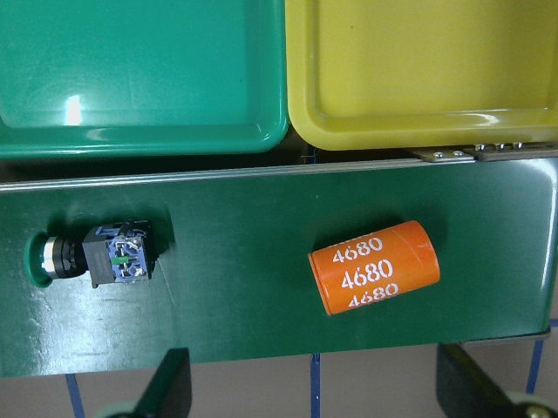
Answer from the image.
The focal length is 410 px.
Q: What translation vector, in millimetres, points from the camera to the orange cylinder? Axes: x right, y down, z forward.
A: 61, 39, 270
